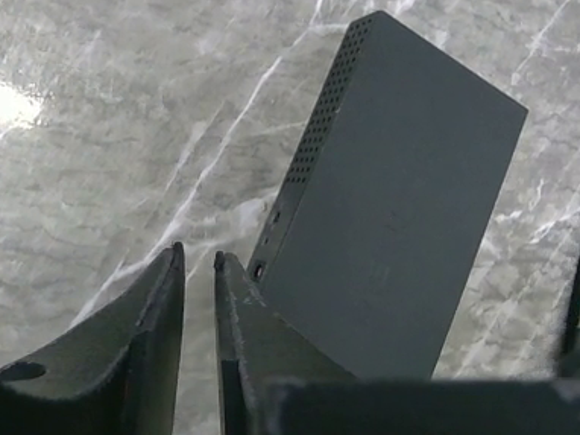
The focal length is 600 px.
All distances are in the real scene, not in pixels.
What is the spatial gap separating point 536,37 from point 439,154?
0.12 m

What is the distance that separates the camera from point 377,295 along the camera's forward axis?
27.6cm

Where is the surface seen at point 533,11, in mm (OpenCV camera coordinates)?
(136, -116, 344)

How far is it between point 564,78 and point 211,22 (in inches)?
8.44

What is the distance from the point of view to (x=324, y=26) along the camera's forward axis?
0.29 meters

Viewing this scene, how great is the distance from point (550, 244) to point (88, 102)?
26.8 cm

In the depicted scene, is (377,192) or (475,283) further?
(475,283)

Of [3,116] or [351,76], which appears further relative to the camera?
[351,76]

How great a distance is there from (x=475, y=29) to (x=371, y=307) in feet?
0.54

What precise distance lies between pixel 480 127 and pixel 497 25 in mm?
74

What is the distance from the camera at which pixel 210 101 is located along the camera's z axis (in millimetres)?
263

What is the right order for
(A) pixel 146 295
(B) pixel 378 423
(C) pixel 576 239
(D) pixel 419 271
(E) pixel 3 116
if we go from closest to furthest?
(B) pixel 378 423 → (A) pixel 146 295 → (E) pixel 3 116 → (D) pixel 419 271 → (C) pixel 576 239

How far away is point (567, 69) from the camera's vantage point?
0.36 metres

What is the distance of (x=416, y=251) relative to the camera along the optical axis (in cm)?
28.5

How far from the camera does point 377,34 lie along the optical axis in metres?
0.27

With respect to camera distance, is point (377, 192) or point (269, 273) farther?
point (377, 192)

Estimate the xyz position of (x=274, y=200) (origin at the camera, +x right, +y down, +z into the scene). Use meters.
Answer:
(-0.008, -0.008, 0.279)

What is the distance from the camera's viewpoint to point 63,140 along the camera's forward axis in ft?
0.77

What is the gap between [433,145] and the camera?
0.936 feet

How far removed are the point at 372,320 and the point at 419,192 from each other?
2.46 inches

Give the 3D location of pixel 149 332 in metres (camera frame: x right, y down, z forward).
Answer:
(-0.022, 0.018, 0.092)

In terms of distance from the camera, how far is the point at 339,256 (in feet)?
0.87

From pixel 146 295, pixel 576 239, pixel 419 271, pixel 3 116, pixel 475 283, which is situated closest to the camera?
pixel 146 295
